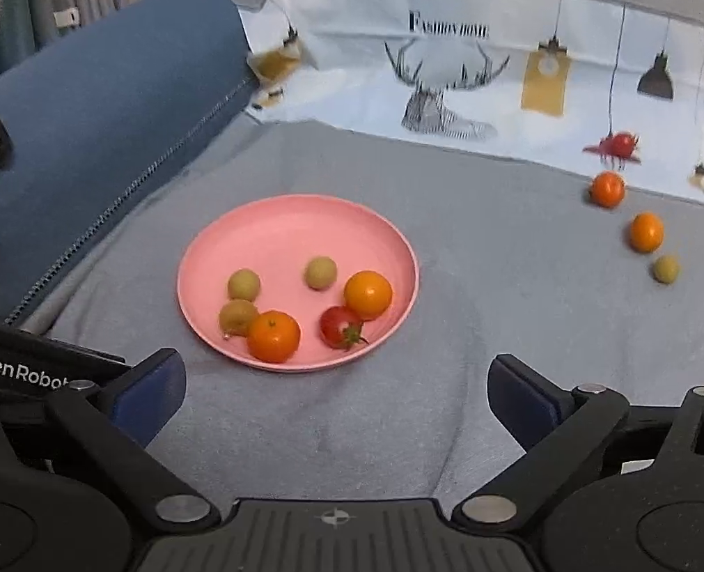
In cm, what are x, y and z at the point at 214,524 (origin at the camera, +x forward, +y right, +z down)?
(5.9, -1.7, 3.0)

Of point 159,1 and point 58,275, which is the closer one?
point 58,275

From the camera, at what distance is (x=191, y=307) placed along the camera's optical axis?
0.412 m

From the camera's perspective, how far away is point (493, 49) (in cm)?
64.5

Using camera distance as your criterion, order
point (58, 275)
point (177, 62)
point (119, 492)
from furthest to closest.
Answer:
point (177, 62), point (58, 275), point (119, 492)

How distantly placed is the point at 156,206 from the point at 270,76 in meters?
0.310

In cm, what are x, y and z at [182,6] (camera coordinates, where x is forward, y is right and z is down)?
(59.0, -22.5, -36.4)

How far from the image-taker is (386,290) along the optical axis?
405 mm

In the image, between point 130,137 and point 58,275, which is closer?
point 58,275

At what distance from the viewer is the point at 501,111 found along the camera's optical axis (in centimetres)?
65.5

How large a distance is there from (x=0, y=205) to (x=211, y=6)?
42.6 centimetres

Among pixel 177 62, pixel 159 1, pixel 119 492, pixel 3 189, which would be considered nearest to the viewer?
pixel 119 492

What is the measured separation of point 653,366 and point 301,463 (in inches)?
11.41

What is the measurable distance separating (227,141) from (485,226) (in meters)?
0.333

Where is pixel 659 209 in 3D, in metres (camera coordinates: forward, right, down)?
(0.519, 0.353, -0.080)

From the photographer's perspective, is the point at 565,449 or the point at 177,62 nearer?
the point at 565,449

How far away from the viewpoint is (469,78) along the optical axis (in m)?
0.673

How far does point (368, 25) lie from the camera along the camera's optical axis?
692mm

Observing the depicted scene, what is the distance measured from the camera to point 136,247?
47.1cm

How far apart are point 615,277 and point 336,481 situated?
316mm

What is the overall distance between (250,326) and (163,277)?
0.118 metres

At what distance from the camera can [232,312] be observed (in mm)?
400

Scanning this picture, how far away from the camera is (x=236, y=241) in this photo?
47.7 cm
